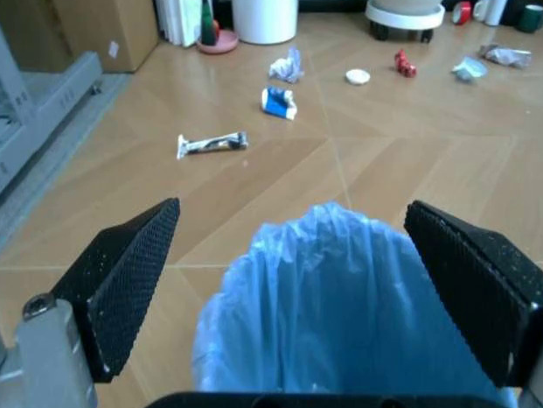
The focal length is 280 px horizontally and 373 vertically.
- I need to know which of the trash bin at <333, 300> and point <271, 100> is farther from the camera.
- point <271, 100>
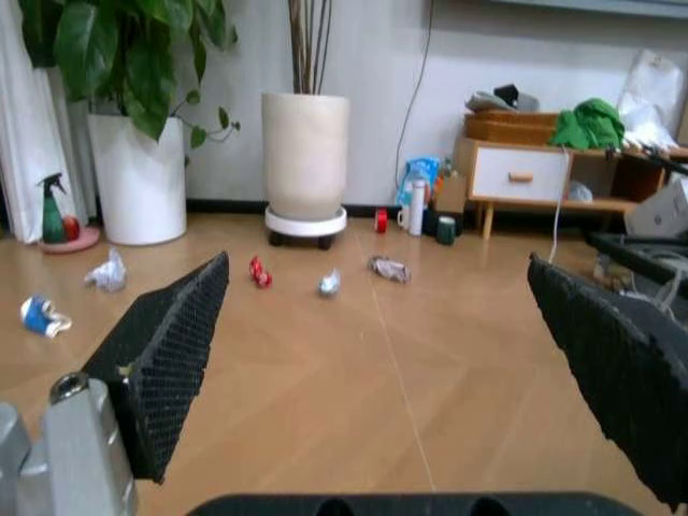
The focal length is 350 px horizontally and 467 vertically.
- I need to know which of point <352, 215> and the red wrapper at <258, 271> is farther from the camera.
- point <352, 215>
